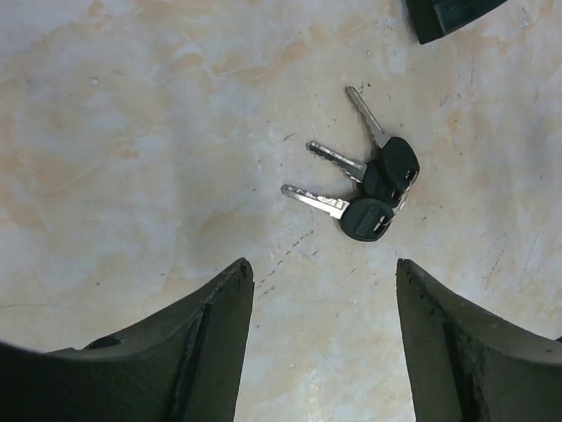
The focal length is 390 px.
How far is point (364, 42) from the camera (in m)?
0.202
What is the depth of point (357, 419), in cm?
25.2
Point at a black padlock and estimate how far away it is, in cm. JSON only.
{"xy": [441, 4], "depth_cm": 19.0}
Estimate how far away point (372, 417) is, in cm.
25.8
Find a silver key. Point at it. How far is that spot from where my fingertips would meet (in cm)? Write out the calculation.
Where the fingertips would meet: pixel (325, 270), depth ~ 14.9 cm
Silver key: pixel (381, 138), depth ~ 21.7 cm
Forward = object depth - fingertip depth = 21.7 - 14.9 = 6.8 cm
Right of the fingertips ~ 3.1 cm
Down from the fingertips ~ -6.4 cm
Straight-line distance = sqrt(forward**2 + right**2 + down**2) = sqrt(6.8**2 + 3.1**2 + (-6.4)**2) = 9.8 cm
